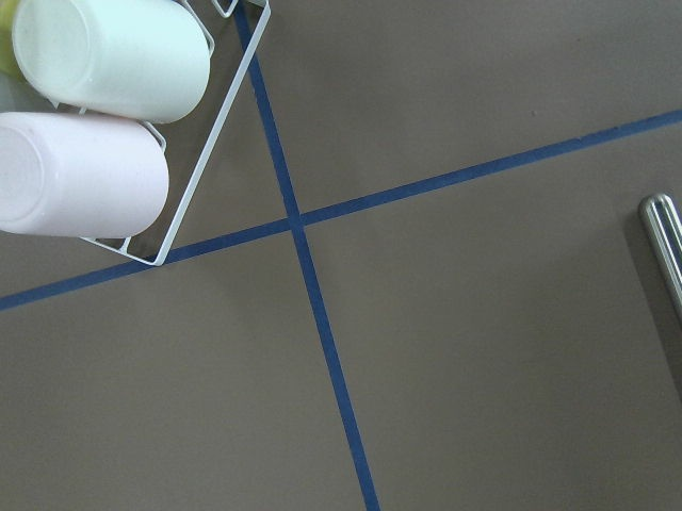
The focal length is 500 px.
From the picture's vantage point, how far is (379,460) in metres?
0.380

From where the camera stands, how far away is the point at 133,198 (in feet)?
0.922

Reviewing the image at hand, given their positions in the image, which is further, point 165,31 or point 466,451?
point 466,451

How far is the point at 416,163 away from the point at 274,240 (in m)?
0.128

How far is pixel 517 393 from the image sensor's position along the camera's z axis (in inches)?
15.04

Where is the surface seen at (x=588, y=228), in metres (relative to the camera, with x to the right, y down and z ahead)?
(0.195, -0.024, 0.390)

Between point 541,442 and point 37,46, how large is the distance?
1.356 ft

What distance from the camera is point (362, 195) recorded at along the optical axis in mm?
395

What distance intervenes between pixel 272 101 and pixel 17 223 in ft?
0.728

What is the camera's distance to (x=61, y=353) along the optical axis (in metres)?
0.389

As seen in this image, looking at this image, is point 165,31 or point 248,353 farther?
point 248,353

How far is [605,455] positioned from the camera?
0.378 meters

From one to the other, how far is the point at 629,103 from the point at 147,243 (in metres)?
0.401

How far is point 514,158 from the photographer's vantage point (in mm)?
395

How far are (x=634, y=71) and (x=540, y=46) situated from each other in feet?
0.257

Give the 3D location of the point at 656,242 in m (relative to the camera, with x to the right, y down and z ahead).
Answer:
(0.242, -0.012, 0.379)

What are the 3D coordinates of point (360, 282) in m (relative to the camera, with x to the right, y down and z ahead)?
(0.015, 0.019, 0.390)

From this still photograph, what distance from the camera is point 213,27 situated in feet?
1.330

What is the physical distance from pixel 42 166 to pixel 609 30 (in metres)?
0.421

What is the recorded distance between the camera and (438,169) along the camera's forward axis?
1.297 ft
